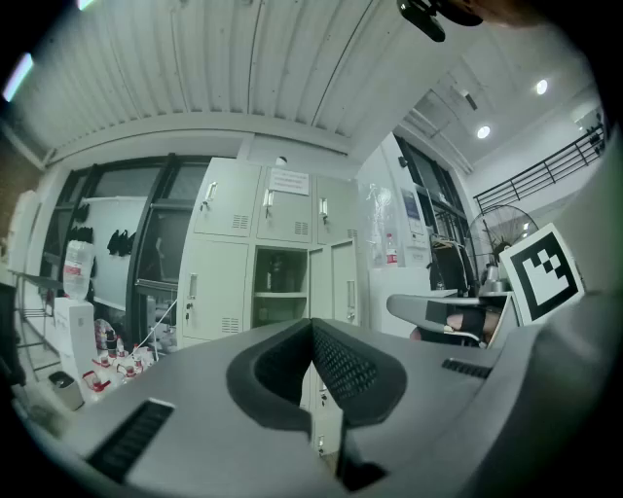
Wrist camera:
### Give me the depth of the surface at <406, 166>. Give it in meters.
roughly 2.091 m

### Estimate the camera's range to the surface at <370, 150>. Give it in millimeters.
roughly 1594 mm

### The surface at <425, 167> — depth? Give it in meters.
roughly 3.148 m

